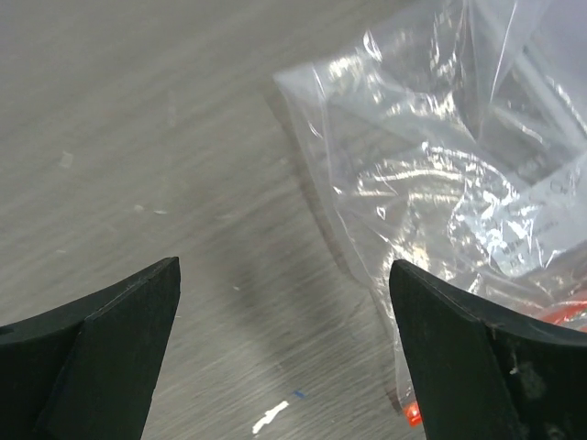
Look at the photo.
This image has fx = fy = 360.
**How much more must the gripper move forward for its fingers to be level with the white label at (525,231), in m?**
roughly 0.075 meters

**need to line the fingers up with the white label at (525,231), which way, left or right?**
right

